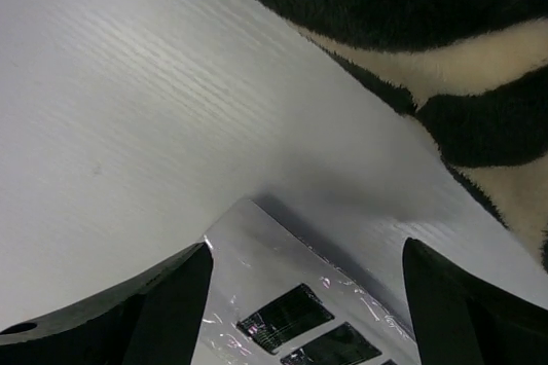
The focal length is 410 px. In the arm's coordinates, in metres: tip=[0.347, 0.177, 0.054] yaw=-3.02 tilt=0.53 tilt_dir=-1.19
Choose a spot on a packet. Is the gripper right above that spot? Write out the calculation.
Packet: at (319, 334)
Spot straight below the gripper: (316, 220)
Offset right in the picture ~ -0.001 m
Offset up in the picture ~ -0.062 m
Picture right, in the arm's axes = (cos(yaw), sin(yaw)) = (cos(-3.02), sin(-3.02)) = (-0.993, -0.121)
Picture up, in the arm's axes = (-sin(yaw), cos(yaw)) = (0.121, -0.993)
Move = offset right * picture right + offset up * picture up = -0.001 * (-0.993, -0.121) + (-0.062) * (0.121, -0.993) = (-0.007, 0.062) m
Goal = tip + move = (0.347, 0.177) + (-0.007, 0.062) = (0.340, 0.239) m
Length of the move = sqrt((-0.007)**2 + 0.062**2) = 0.062 m
Lined up (within 0.02 m)? 0.062 >= 0.02, so no
